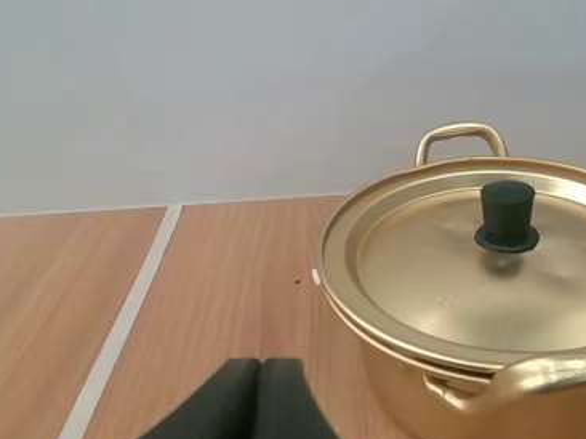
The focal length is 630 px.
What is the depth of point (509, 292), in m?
0.252
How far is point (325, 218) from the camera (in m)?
0.468
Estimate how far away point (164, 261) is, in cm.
43.3
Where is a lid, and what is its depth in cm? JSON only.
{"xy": [473, 263], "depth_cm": 26.9}
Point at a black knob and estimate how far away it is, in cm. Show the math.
Position in the image: (508, 199)
Edges: (507, 180), (507, 252)
Apparent span = 252 - 180 = 72 px
Actual span ~ 3.2 cm
Depth = focal length * actual span / apparent span = 630 * 3.2 / 72 = 28.0 cm
